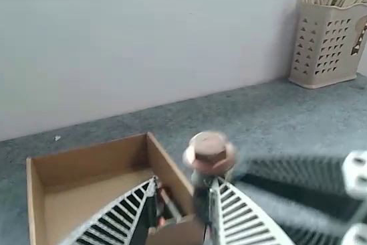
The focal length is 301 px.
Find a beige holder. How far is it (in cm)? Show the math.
Position in the image: (331, 39)
Edges: (327, 85), (339, 7)
Size in pixels = √((339 - 327)² + (85 - 7)²) = 79 px
Real size ≈ 15.2 cm
Distance from the camera = focal length · real size / size in pixels = 301 · 15.2 / 79 = 57.9 cm
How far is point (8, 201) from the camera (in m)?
0.33
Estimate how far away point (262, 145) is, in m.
0.43
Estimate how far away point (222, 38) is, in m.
0.54
